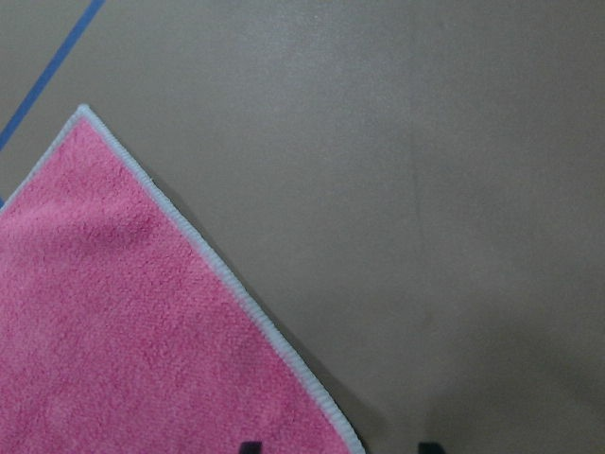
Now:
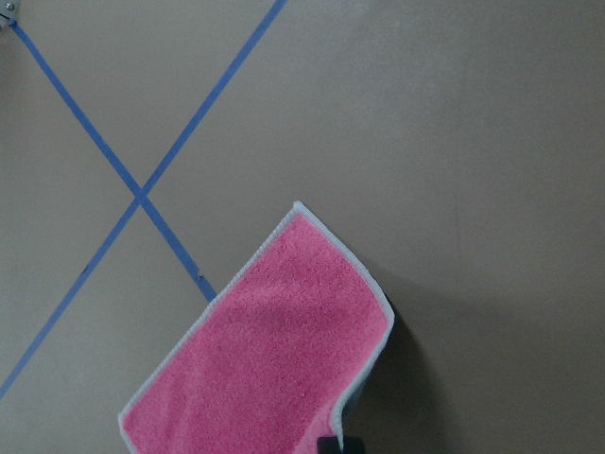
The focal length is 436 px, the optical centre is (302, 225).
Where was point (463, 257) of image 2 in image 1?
[427, 231]
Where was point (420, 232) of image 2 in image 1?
[361, 197]
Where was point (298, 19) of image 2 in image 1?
out of view
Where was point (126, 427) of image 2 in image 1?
out of view
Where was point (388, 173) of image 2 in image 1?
[312, 115]
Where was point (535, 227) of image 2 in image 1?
[535, 177]
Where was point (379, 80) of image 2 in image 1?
out of view
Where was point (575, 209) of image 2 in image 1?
[594, 146]
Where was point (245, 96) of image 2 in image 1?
[117, 26]
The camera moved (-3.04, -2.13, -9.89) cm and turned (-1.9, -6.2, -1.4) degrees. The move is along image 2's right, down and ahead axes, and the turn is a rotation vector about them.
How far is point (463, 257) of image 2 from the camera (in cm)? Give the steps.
Same point in image 1: (427, 231)
Lens distortion: small
Without the rotation = (427, 231) rotated by (1.9, 6.2, 1.4) degrees = (480, 220)
Shift in y = 220 - 257 = -37 px
Pixels from centre = 220 - 225 = -5 px
Depth = (focal length * move down - pixels from centre * move ahead) / shift = (436 * (-2.13) - (-5) * (-9.89)) / (-37) = (-928.68 - 49.45) / (-37) = -978.13 / (-37) = 26.4 cm
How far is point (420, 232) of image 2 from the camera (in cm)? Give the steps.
Same point in image 1: (361, 197)
Lens distortion: small
Without the rotation = (361, 197) rotated by (1.9, 6.2, 1.4) degrees = (411, 184)
Shift in y = 184 - 232 = -48 px
Pixels from centre = 184 - 225 = -41 px
Depth = (focal length * move down - pixels from centre * move ahead) / shift = (436 * (-2.13) - (-41) * (-9.89)) / (-48) = (-928.68 - 405.49) / (-48) = -1334.17 / (-48) = 27.8 cm
